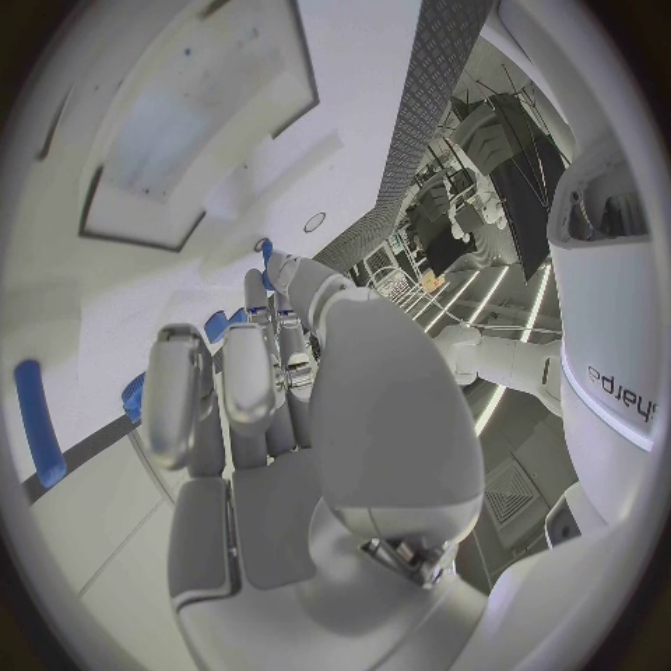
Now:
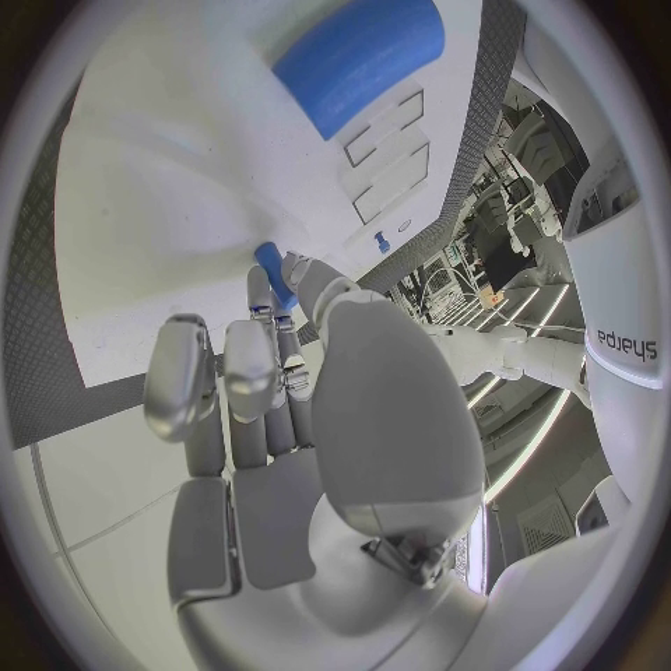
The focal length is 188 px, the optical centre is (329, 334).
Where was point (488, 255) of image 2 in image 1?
[430, 241]
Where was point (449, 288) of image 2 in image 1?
[393, 276]
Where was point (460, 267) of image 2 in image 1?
[403, 254]
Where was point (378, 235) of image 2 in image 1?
[262, 246]
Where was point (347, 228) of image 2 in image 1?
[179, 255]
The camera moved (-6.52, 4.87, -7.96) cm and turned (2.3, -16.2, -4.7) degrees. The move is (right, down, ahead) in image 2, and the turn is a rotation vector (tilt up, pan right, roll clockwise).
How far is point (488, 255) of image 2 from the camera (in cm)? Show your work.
Same point in image 1: (430, 241)
Lens distortion: too large to triangulate
Estimated depth: about 213.0 cm
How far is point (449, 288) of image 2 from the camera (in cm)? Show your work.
Same point in image 1: (393, 276)
Lens distortion: too large to triangulate
Estimated depth: about 248.3 cm
